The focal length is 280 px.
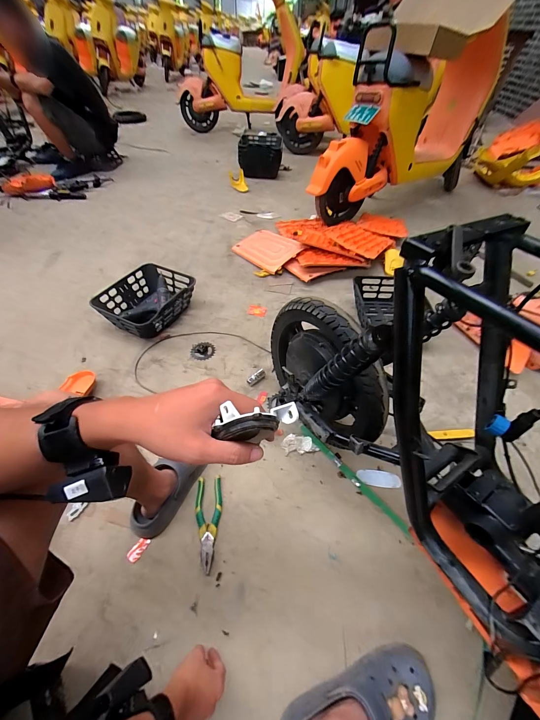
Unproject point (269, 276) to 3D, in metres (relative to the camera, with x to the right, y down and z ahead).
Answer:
(-0.001, -0.395, 1.332)

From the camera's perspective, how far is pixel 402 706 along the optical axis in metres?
0.458

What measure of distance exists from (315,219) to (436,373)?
1.180 meters

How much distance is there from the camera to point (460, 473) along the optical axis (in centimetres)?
45.8

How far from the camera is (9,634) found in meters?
0.302

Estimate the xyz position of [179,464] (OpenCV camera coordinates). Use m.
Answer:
(-0.217, 0.250, 0.676)

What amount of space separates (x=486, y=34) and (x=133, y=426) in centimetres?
225.4

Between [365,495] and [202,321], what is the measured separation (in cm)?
82.7

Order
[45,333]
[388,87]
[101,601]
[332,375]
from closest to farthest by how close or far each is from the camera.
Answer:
[332,375] → [101,601] → [45,333] → [388,87]

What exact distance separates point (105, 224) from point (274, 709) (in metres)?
2.132

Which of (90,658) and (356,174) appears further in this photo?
(356,174)

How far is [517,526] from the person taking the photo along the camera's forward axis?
0.395 meters

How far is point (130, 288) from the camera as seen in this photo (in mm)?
1157

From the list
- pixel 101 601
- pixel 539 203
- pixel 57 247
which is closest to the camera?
pixel 101 601

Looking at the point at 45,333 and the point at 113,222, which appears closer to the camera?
the point at 45,333

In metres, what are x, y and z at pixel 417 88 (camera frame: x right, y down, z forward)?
(0.668, -1.233, 1.288)

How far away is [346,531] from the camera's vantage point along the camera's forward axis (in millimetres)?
666

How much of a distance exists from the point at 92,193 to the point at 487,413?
254.0 cm

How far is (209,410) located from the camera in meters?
0.252

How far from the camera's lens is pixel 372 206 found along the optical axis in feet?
6.944

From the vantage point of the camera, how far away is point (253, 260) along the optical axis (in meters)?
1.422

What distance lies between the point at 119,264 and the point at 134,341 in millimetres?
558

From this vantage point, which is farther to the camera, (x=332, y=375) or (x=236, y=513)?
(x=236, y=513)
